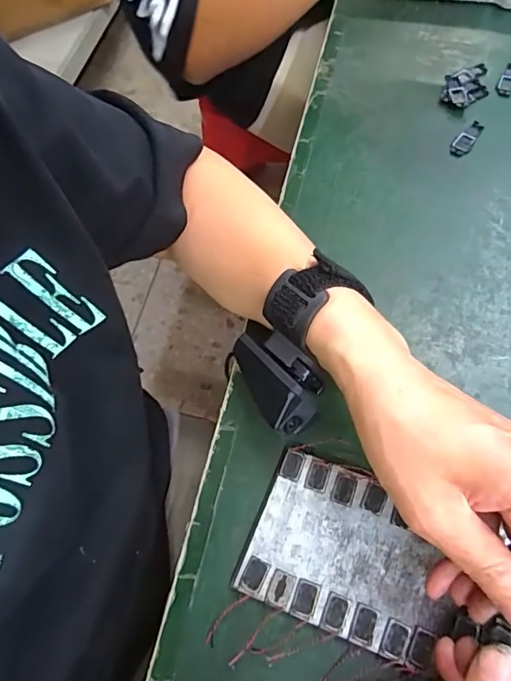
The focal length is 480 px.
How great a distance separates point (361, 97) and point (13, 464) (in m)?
0.381

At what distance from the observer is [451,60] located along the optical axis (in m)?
0.406

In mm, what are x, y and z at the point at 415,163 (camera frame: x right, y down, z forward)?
(134, -147, 372)

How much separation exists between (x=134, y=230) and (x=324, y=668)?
10.76 inches

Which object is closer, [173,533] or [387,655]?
[387,655]

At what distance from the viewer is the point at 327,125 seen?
404 millimetres

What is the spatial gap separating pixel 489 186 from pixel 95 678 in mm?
470

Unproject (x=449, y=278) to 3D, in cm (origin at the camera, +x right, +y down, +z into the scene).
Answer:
(14.4, -4.7, 33.2)

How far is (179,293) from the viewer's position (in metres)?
1.211

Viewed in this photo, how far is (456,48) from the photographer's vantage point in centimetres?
41.2

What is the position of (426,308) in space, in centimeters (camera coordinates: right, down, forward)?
(12.4, -2.4, 32.8)

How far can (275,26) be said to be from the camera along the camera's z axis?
18.26 inches

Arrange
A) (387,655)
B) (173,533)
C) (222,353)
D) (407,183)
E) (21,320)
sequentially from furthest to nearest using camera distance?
1. (222,353)
2. (173,533)
3. (407,183)
4. (21,320)
5. (387,655)

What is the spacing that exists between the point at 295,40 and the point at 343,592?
674 millimetres

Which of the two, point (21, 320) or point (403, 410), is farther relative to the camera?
point (21, 320)

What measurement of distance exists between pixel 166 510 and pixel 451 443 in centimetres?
30.7

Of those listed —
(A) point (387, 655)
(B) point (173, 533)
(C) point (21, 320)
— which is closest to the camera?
(A) point (387, 655)

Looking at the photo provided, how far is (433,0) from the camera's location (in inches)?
17.23

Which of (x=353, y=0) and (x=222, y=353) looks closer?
(x=353, y=0)

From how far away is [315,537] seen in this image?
0.928 ft

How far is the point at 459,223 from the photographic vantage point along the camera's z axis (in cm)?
34.4

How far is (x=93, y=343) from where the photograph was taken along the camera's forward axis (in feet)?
1.059

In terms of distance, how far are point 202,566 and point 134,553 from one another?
124 millimetres
